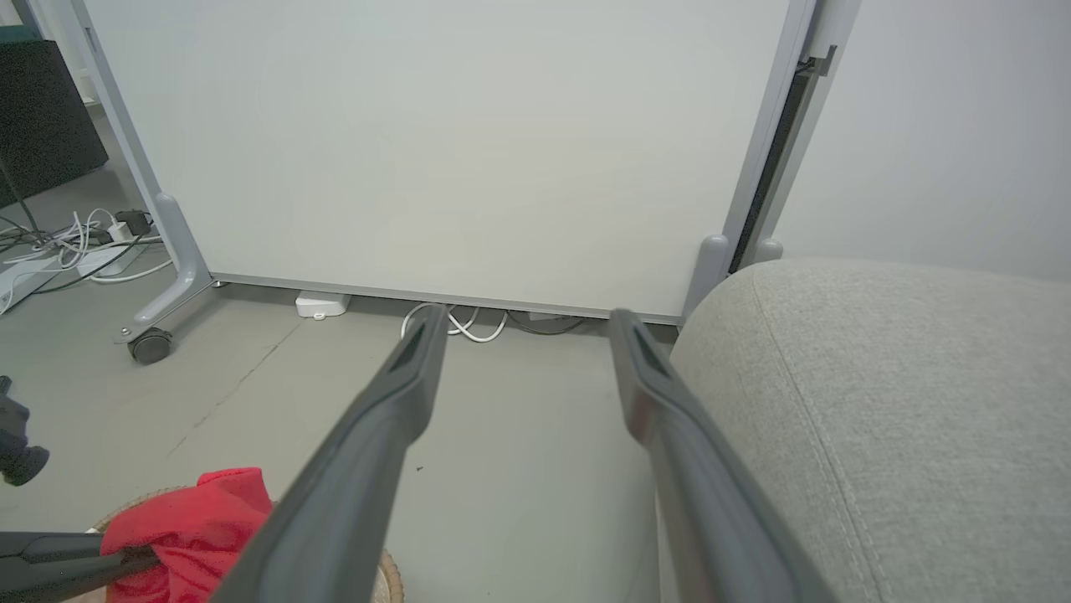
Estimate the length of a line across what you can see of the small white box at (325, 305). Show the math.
Physical span ≈ 10.0 cm
Endpoints: (295, 303), (346, 308)
Span in the image = √((346 - 295)² + (308 - 303)²) = 51 px
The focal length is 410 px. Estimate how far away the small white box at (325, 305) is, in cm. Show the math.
Depth = focal length × physical span / span in the image = 410 × 10.0 / 51 = 80.4 cm
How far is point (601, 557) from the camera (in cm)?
47.6
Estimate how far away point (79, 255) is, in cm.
96.6
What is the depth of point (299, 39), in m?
0.545
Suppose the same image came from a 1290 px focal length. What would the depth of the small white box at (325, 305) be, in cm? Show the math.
Depth = focal length × physical span / span in the image = 1290 × 10.0 / 51 = 252.9 cm
